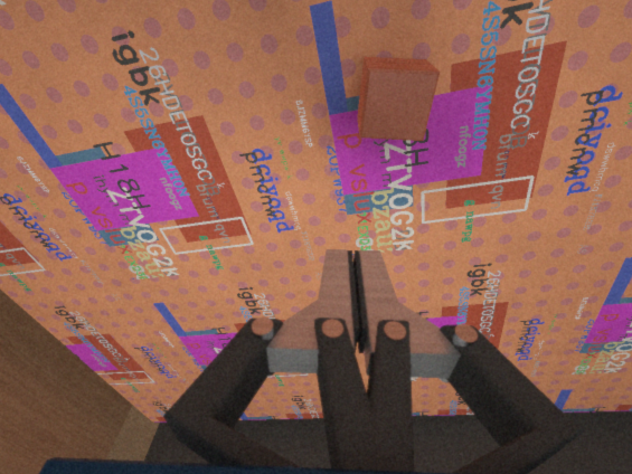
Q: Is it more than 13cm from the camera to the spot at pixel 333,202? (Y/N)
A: Y
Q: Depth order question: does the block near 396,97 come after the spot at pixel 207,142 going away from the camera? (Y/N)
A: N
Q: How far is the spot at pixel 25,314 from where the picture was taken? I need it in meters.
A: Somewhere near 0.449m.
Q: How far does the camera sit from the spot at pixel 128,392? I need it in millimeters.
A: Estimated at 505mm.
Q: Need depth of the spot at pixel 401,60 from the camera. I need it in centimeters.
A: 18.8cm, roughly.
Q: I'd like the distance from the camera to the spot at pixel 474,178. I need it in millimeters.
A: 243mm from the camera.
